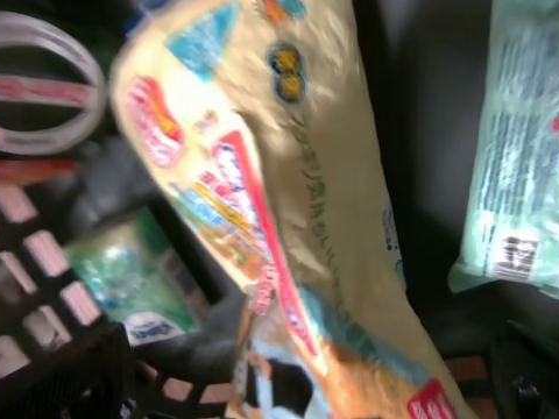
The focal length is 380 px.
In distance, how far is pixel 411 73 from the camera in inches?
6.00

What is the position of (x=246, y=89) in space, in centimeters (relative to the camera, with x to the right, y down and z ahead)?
(-1.1, -3.9, 12.4)

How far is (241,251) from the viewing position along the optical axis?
0.632 feet

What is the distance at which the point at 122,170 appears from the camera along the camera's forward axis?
21.6cm

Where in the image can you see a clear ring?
(12, 76)

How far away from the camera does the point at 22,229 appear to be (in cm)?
21.4

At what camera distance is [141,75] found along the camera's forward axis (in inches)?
6.18

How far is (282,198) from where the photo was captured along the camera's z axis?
12.3 centimetres

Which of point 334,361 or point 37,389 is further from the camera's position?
point 334,361

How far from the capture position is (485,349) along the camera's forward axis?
0.600 ft

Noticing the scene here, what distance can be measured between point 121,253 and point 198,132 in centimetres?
9.3

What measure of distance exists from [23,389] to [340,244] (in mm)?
95

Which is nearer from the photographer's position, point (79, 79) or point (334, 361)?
point (334, 361)

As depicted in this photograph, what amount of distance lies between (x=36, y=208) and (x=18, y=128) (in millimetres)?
73

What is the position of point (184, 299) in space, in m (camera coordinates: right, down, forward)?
(-0.053, 0.050, 0.216)

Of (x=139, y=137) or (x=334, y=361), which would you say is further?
(x=139, y=137)

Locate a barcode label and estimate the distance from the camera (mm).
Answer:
(519,253), 147 mm

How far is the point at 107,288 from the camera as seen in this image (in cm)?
21.3

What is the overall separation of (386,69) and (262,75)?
6.1 cm
